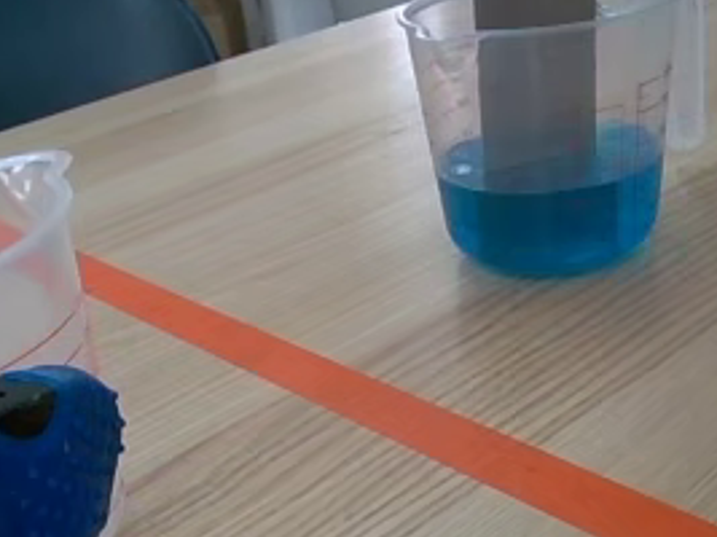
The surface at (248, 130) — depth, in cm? 59.3cm
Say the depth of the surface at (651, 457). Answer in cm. 26.2cm
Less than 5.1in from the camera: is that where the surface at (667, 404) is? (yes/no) No
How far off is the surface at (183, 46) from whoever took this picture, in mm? 755mm
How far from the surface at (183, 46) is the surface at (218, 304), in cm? 40.5cm
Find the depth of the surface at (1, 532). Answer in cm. 9.2cm
